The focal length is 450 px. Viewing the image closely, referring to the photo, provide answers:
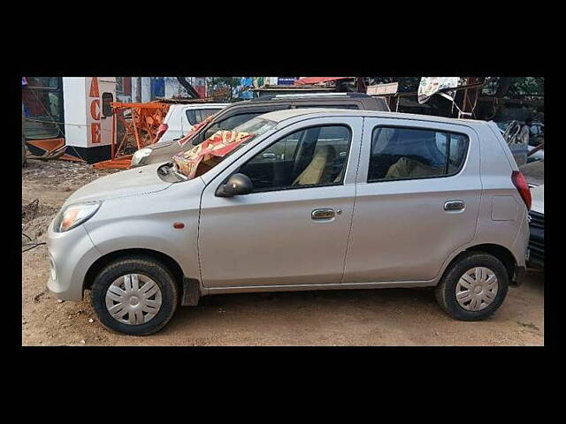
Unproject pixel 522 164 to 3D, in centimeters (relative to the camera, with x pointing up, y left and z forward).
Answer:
(78, -393, 747)

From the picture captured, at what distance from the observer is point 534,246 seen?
4.78 m

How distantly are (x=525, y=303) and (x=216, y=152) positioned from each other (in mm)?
3457

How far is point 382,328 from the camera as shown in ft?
13.0

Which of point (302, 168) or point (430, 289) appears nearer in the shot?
point (302, 168)

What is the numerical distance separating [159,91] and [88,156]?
46.9 feet

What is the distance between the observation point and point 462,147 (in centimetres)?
390

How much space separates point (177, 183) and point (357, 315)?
2.00 metres

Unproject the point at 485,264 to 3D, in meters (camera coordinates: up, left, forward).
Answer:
(-0.46, -1.76, 3.97)

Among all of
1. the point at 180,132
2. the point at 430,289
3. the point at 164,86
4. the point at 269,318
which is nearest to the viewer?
the point at 269,318

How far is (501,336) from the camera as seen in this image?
12.8 ft

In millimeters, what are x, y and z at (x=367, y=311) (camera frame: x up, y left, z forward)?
(-930, -789, 4250)

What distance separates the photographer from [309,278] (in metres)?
3.75

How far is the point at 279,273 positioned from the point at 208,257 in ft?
1.94

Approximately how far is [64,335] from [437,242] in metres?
3.15

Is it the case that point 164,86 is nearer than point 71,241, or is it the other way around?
point 71,241

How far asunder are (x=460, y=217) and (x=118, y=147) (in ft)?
39.1

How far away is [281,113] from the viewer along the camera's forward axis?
4199 millimetres

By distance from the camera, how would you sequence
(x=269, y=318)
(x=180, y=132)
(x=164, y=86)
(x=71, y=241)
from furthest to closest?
(x=164, y=86), (x=180, y=132), (x=269, y=318), (x=71, y=241)

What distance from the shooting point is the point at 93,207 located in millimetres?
3449

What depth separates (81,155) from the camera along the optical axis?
12602 mm

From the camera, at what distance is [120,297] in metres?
3.51

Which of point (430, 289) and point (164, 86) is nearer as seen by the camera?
point (430, 289)
